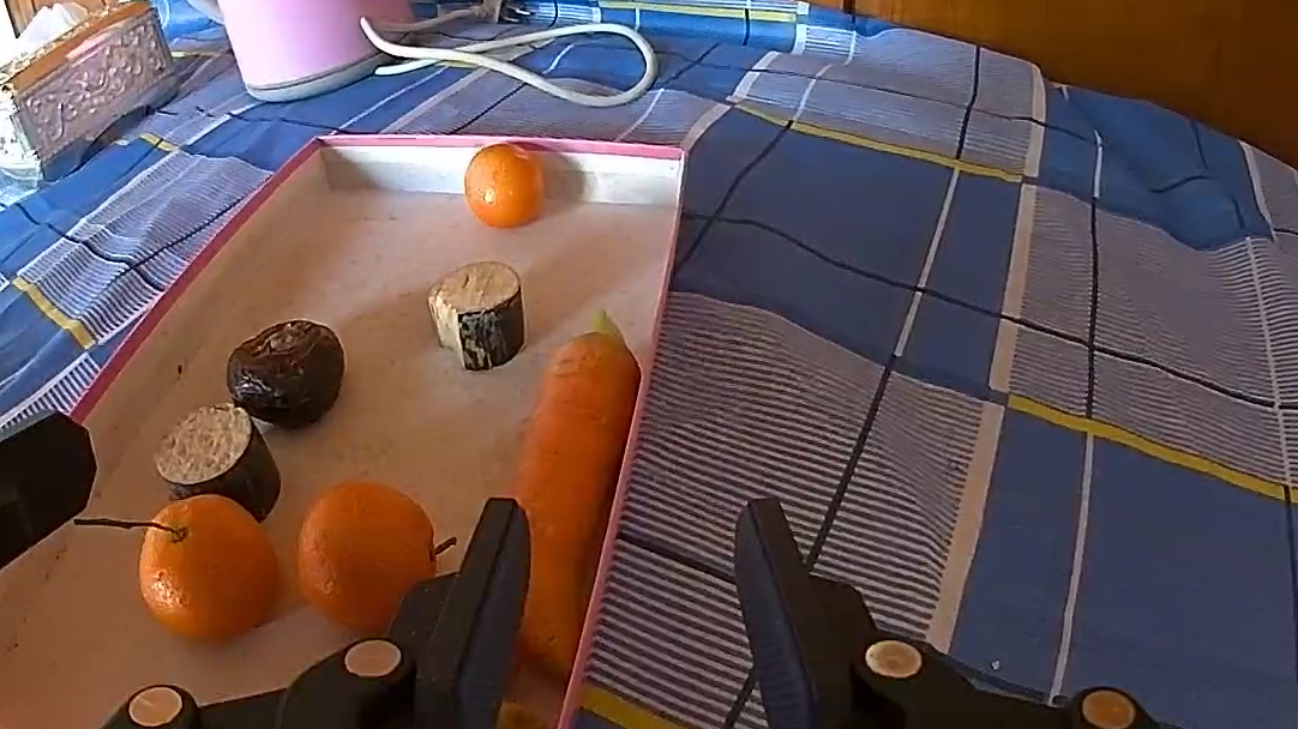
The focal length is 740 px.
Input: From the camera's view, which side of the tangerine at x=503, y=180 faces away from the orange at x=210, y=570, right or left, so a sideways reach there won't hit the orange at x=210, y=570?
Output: right
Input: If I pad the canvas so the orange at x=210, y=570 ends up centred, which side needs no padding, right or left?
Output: right
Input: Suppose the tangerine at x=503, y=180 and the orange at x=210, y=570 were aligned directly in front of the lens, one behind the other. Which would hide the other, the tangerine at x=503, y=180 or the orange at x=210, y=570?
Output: the orange
